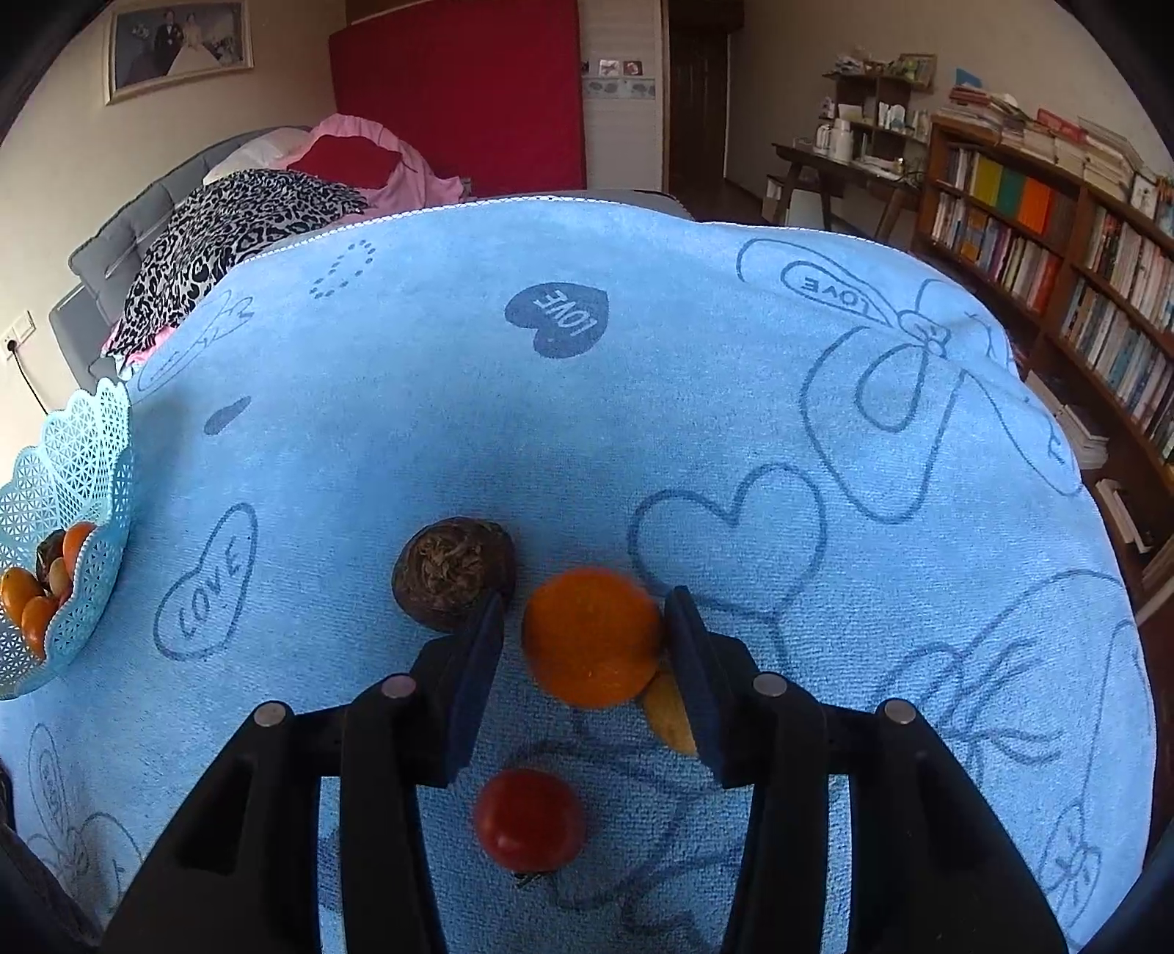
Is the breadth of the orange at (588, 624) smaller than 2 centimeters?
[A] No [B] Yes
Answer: A
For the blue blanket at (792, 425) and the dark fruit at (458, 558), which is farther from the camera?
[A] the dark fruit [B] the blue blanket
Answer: B
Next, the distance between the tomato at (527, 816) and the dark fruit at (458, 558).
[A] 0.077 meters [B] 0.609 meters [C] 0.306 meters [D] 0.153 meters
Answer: A
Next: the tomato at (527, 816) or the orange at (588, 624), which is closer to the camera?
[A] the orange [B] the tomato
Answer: B
